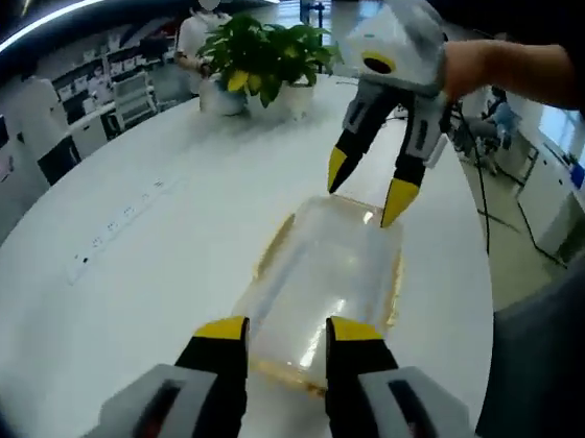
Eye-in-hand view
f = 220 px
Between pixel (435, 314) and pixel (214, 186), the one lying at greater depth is pixel (214, 186).
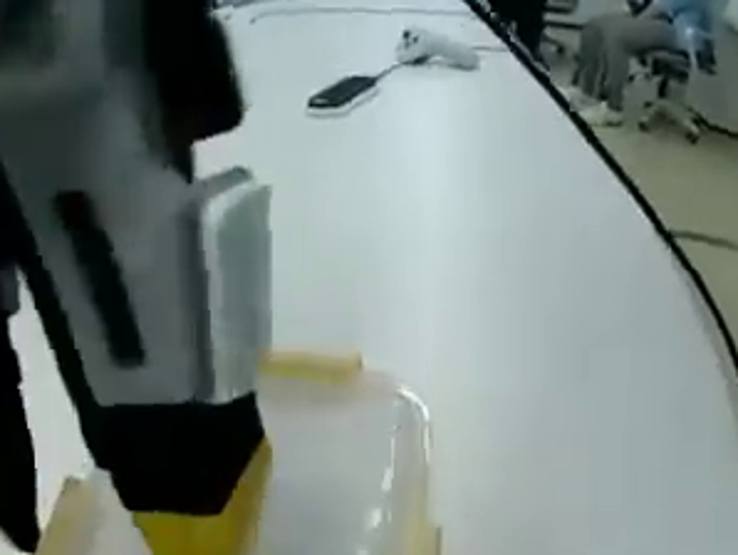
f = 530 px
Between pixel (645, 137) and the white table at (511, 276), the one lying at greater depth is pixel (645, 137).
